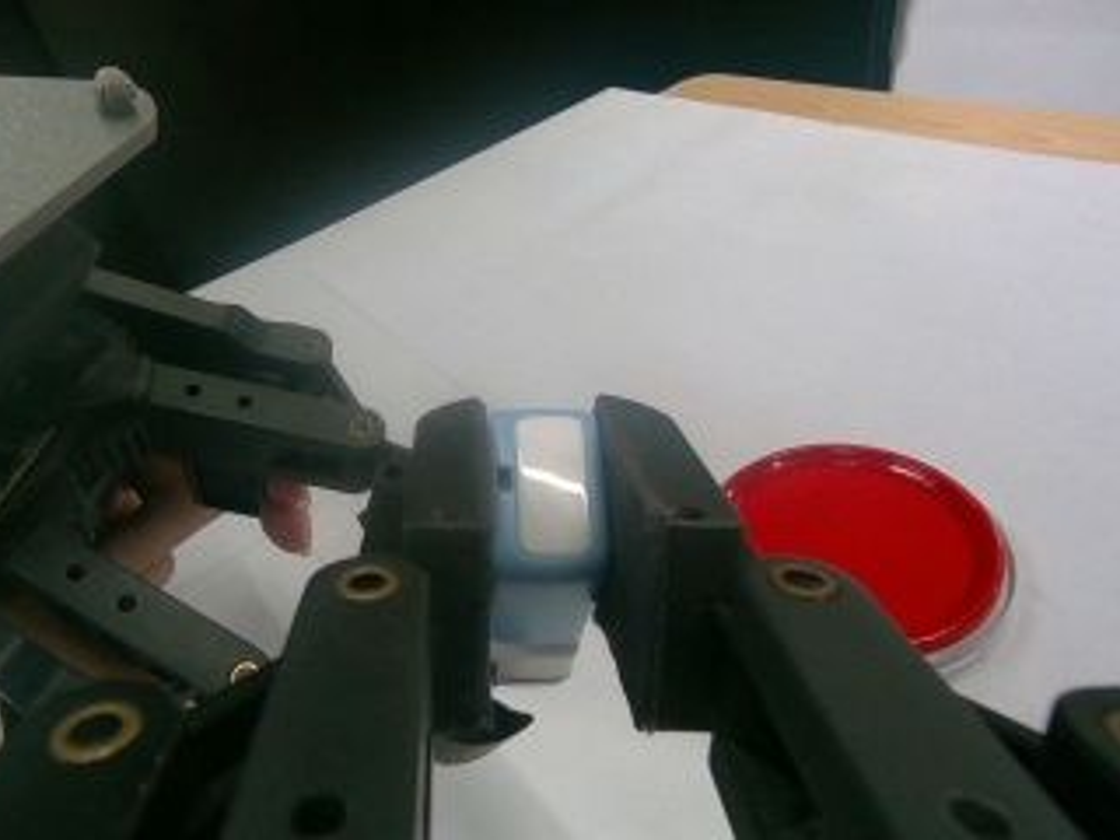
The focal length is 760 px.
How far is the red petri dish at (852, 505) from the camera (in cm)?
19.9
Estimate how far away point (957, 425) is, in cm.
24.9
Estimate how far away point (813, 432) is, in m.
0.264
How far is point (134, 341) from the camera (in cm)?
15.2
